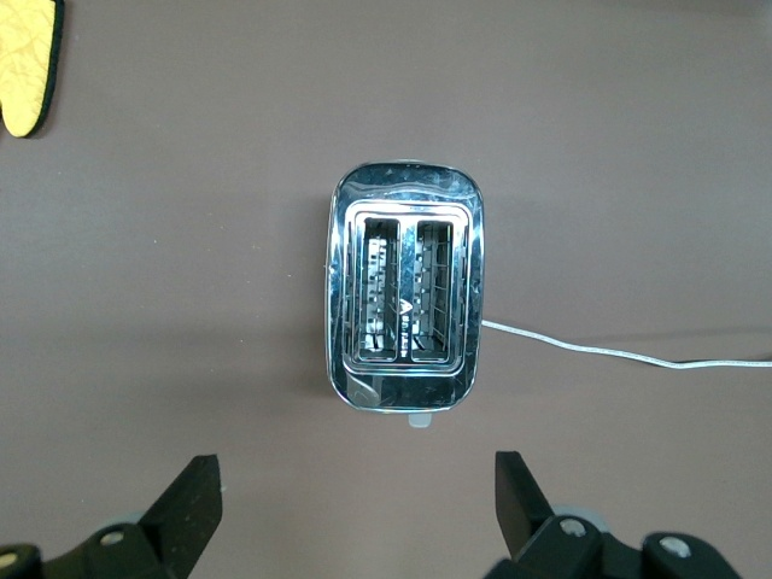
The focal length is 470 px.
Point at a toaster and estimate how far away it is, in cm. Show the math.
Pixel: (405, 290)
Edges: (401, 412), (407, 162)
Span in the image = √((407 − 401)² + (412 − 162)²) = 250 px
Actual span ≈ 24.5 cm
Distance = focal length × actual span ÷ span in the image = 470 × 24.5 ÷ 250 = 46.1 cm
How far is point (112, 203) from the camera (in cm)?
60.5
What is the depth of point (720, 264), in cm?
66.1
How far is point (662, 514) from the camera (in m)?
0.685
